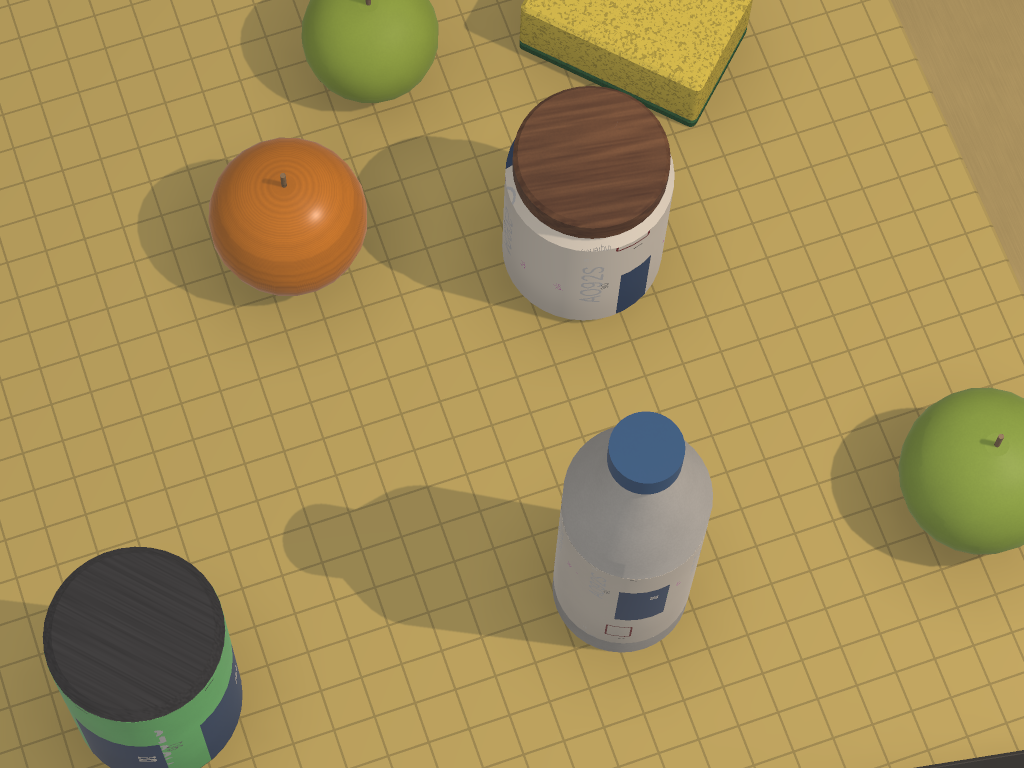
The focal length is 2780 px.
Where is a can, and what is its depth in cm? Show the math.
Location: (144, 660)
Edges: (57, 685), (229, 639)
Size in pixels = sqrt((229 - 57)^2 + (685 - 639)^2) = 178 px
True size ≈ 7.1 cm
Depth = focal length * true size / size in pixels = 2780 * 7.1 / 178 = 110.9 cm
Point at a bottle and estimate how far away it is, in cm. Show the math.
Location: (630, 533)
Edges: (560, 513), (700, 549)
Size in pixels = sqrt((700 - 560)^2 + (549 - 513)^2) = 145 px
True size ≈ 5.9 cm
Depth = focal length * true size / size in pixels = 2780 * 5.9 / 145 = 113.1 cm
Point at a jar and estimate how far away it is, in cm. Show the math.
Location: (586, 202)
Edges: (504, 198), (669, 207)
Size in pixels = sqrt((669 - 504)^2 + (207 - 198)^2) = 165 px
True size ≈ 7.3 cm
Depth = focal length * true size / size in pixels = 2780 * 7.3 / 165 = 123.0 cm
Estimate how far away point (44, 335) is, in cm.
129.2
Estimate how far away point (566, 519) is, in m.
1.135
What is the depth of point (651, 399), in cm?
128.6
